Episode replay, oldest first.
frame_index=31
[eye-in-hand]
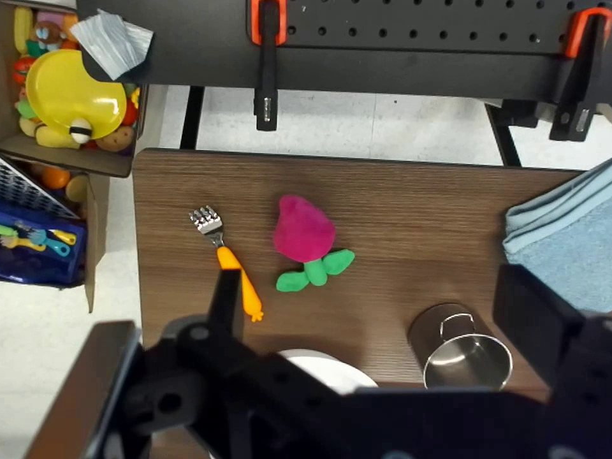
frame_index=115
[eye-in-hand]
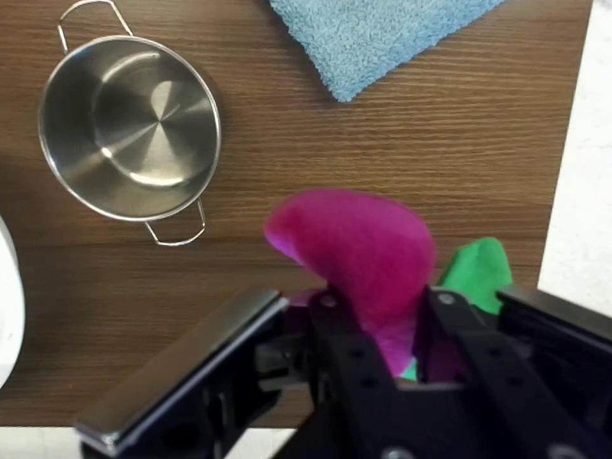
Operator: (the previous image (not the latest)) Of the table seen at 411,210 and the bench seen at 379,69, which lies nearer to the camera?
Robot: The bench
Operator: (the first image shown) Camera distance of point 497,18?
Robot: 40.1 cm
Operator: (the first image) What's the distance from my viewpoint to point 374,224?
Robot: 51.0 cm
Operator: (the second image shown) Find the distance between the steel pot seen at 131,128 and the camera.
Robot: 30.0 cm
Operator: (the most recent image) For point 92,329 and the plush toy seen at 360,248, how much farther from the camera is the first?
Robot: 20.2 cm
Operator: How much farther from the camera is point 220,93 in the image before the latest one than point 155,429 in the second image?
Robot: 107.3 cm
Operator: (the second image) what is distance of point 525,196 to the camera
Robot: 33.0 cm
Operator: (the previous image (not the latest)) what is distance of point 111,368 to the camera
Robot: 9.6 cm
